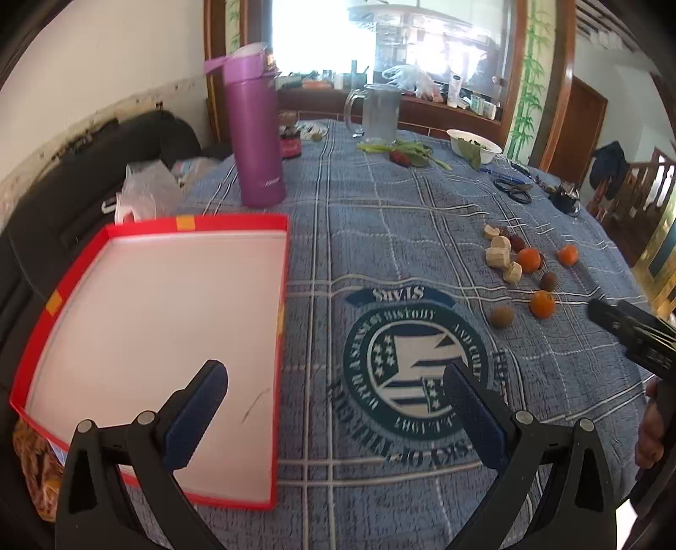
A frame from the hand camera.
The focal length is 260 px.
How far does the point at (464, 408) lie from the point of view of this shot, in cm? about 8.3 cm
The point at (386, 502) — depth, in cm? about 11.6 cm
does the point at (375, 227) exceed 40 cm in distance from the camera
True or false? false
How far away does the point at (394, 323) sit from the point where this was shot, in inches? about 8.2 in
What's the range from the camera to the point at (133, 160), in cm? about 75.4 cm
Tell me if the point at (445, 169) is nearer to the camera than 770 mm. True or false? true
